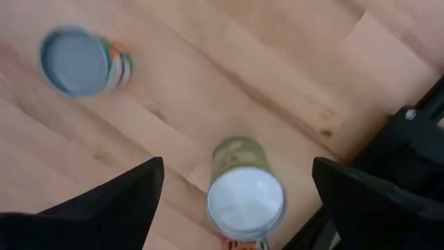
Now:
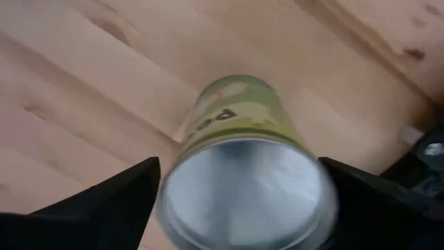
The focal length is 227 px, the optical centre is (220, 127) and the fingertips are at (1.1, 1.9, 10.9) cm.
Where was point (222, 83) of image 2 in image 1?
[227, 143]
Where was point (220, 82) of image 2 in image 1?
[226, 142]
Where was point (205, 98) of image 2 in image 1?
[219, 152]
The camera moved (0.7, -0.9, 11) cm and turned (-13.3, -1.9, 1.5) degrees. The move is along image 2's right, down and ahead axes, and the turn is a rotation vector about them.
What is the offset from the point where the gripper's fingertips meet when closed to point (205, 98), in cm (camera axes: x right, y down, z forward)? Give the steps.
Same point in image 1: (219, 152)
Lens distortion: too large to triangulate
Depth by eye ≈ 13.3 cm
Right of the camera = (x − centre x) × depth ÷ focal length = (205 − 220) × 13.3 ÷ 227 = -0.9 cm
Down from the camera = (y − centre y) × depth ÷ focal length = (98 − 127) × 13.3 ÷ 227 = -1.7 cm
Offset = (right, down, depth) − fingertips = (-0.9, -1.7, 13.3) − (1.1, 1.9, 10.9) = (-2.0, -3.6, 2.4) cm
Between the fingers? no
